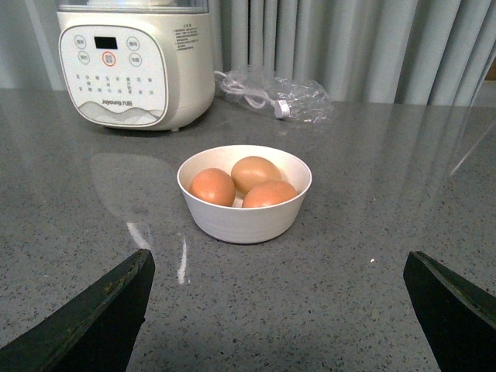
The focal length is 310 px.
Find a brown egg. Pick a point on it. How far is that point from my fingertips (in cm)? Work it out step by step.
Where the fingertips would meet: at (272, 259), depth ≈ 10.0 cm
Brown egg: at (212, 185), depth ≈ 26.9 cm
Ahead = object depth - fingertip depth = 26.9 - 10.0 = 16.9 cm
Right of the fingertips ≈ -3.9 cm
Down from the fingertips ≈ -2.6 cm
Total distance = sqrt(ahead^2 + right^2 + down^2) = sqrt(16.9^2 + (-3.9)^2 + (-2.6)^2) = 17.5 cm
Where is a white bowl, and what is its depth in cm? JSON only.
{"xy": [235, 224], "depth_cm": 24.0}
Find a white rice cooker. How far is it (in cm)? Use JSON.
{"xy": [136, 62], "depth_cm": 40.2}
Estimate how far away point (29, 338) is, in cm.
6.2
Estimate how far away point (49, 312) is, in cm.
20.3
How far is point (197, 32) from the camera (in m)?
0.443
